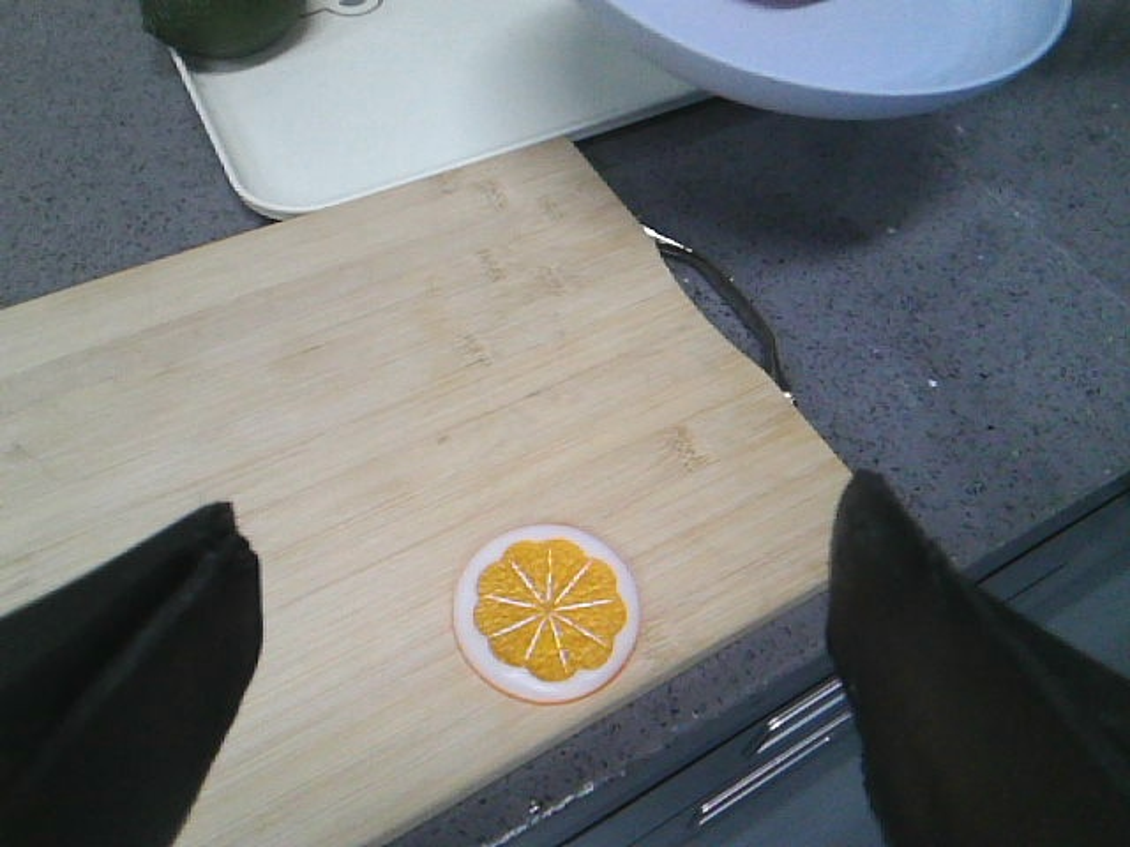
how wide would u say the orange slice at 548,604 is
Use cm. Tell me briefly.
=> A grasp on the orange slice at 548,604 requires a jaw opening of about 5.7 cm.
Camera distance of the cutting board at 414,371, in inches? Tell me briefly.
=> The cutting board at 414,371 is at a depth of 13.0 in.
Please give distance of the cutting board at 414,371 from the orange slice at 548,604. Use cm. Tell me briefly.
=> distance from the cutting board at 414,371 to the orange slice at 548,604 is roughly 10.7 cm
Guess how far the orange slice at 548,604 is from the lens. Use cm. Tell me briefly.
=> From where the picture was taken, the orange slice at 548,604 is about 27.3 cm away.
